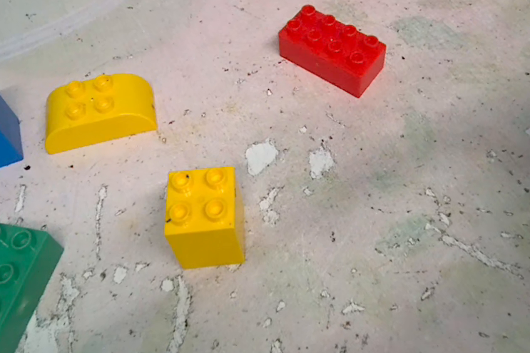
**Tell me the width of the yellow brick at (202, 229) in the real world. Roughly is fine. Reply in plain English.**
The estimated width of the yellow brick at (202, 229) is 3 centimeters.

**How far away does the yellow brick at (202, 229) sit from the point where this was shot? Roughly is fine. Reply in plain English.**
From the viewpoint of this photo, the yellow brick at (202, 229) is 22 centimeters away.

